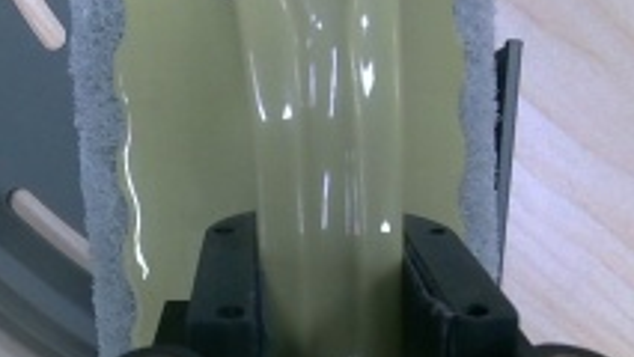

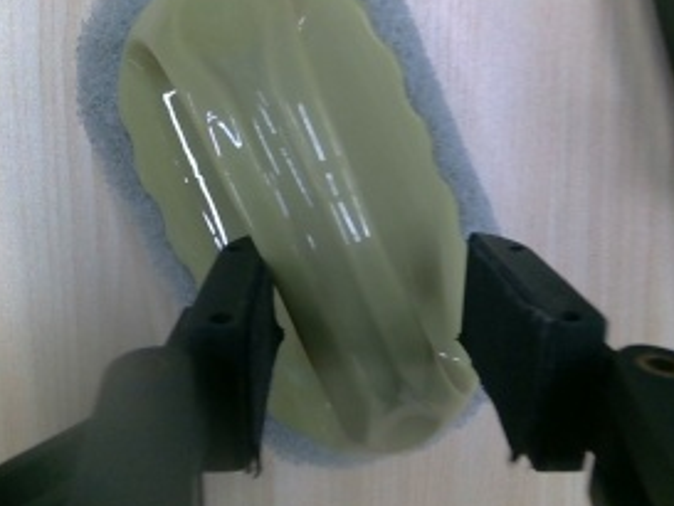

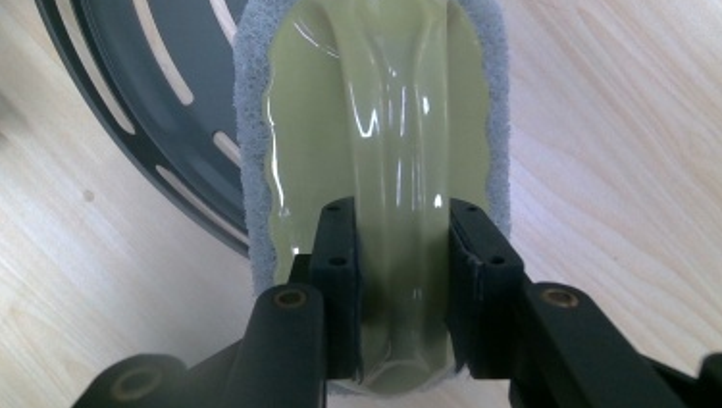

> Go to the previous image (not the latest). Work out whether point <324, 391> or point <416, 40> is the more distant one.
point <416, 40>
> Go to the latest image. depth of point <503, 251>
0.081 m
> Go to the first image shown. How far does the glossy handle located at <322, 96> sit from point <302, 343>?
0.034 m
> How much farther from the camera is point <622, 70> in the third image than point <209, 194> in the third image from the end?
0.118 m
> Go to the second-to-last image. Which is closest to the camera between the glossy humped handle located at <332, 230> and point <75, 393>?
the glossy humped handle located at <332, 230>
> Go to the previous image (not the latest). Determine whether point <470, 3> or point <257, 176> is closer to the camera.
point <257, 176>
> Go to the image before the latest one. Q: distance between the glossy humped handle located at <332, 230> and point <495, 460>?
0.118 m
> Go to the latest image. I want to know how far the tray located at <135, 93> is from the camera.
0.230 m
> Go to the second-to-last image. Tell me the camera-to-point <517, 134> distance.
0.149 m
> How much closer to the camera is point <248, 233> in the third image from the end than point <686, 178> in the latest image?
0.138 m
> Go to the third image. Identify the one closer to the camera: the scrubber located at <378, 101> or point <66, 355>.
the scrubber located at <378, 101>
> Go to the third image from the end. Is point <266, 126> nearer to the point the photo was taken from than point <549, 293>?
yes
